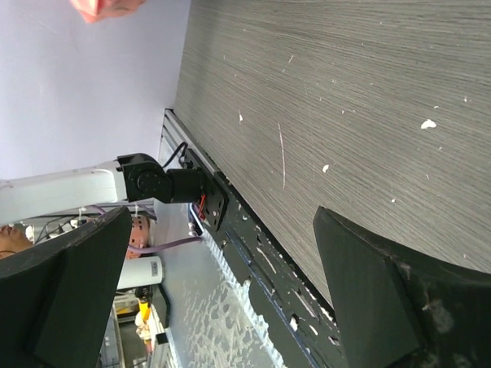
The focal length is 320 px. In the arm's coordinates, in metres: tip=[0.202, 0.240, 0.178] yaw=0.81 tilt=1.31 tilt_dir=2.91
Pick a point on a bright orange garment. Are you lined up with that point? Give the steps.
Bright orange garment: at (95, 3)
Going straight down, the gripper lands at: (432, 212)
Offset right in the image: about -0.304 m
Offset up in the image: about 0.283 m
Image right, in the arm's axes = (cos(yaw), sin(yaw)) = (cos(0.81), sin(0.81)) = (0.689, 0.724)
Image up, in the arm's axes = (-sin(yaw), cos(yaw)) = (-0.724, 0.689)
Move = offset right * image right + offset up * image up = -0.304 * (0.689, 0.724) + 0.283 * (-0.724, 0.689) = (-0.414, -0.025) m
New position = tip + move = (0.202, 0.240) + (-0.414, -0.025) = (-0.212, 0.215) m
Distance to move = sqrt((-0.414)^2 + (-0.025)^2) = 0.415 m
Lined up (within 0.02 m)? 0.415 >= 0.02, so no
